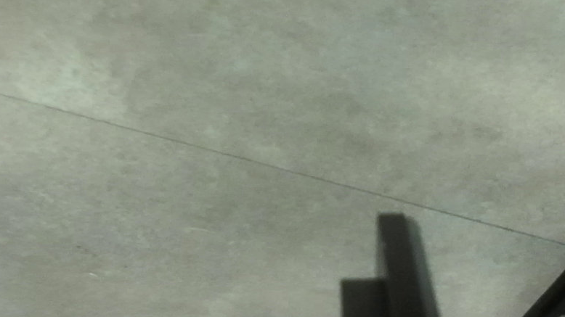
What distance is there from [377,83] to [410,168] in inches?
1.82

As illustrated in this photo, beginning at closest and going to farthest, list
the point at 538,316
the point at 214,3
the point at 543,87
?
the point at 214,3 < the point at 543,87 < the point at 538,316

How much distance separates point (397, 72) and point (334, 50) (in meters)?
0.026

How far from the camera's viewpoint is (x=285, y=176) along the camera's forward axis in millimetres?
321

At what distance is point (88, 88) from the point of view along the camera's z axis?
0.951ft

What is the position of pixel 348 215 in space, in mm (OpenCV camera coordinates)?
(29, 25, 338)

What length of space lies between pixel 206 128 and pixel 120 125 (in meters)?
0.031

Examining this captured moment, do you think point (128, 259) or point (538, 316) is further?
point (538, 316)

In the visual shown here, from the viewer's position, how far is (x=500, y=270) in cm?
36.6

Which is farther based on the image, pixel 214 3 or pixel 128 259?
pixel 128 259

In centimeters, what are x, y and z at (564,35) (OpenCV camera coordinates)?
(10.3, -4.5, 28.4)

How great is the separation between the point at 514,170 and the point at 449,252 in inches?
2.11

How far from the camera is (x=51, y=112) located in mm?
295

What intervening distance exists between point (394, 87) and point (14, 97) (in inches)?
5.41

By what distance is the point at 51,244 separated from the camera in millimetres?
339

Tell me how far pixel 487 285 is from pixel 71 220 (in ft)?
0.640

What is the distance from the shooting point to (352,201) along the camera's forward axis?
332 millimetres

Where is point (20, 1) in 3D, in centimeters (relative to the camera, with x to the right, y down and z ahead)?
(-8.4, -5.0, 26.7)

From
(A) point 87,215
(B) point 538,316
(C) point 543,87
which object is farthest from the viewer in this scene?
(B) point 538,316

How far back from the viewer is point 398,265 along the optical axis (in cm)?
12.6

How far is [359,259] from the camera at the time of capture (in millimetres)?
356

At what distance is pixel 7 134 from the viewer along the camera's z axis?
0.987 ft

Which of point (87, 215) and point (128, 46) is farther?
point (87, 215)
